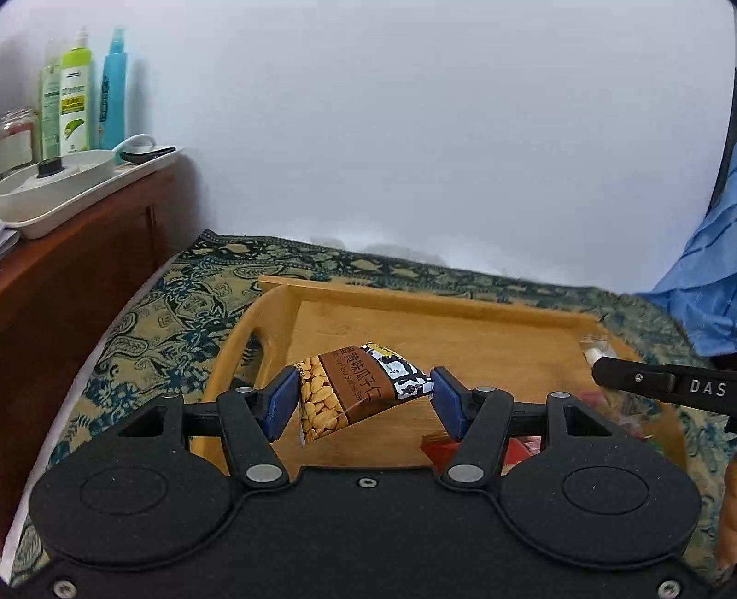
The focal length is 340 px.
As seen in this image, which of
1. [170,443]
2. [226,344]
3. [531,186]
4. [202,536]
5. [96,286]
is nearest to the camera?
[202,536]

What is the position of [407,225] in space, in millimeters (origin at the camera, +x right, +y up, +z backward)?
(59, 97, -501)

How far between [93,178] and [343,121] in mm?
319

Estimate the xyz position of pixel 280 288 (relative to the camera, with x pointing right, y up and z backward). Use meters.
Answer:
(-0.077, 0.002, -0.298)

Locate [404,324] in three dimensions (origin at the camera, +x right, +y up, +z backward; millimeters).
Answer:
(33, -30, -308)

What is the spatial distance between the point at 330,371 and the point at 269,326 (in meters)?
0.125

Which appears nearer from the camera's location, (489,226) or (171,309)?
(171,309)

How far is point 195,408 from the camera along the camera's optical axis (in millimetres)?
92

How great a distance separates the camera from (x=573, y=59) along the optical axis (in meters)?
0.354

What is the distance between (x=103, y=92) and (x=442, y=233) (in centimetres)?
55.0

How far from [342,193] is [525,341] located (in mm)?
314

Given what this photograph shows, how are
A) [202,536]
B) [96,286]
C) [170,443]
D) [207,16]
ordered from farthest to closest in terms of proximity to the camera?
[207,16]
[96,286]
[170,443]
[202,536]

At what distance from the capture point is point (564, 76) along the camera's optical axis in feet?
1.217

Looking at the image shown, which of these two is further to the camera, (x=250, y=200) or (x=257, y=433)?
(x=250, y=200)

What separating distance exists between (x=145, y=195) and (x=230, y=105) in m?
0.177

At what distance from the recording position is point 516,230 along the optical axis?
504mm

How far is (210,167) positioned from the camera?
448mm

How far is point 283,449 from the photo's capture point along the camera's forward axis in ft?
0.597

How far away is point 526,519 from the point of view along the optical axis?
0.143 feet

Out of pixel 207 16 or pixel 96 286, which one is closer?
pixel 96 286

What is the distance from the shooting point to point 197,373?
0.231 metres

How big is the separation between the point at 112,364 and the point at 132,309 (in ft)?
0.277

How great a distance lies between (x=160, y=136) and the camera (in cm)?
41.4
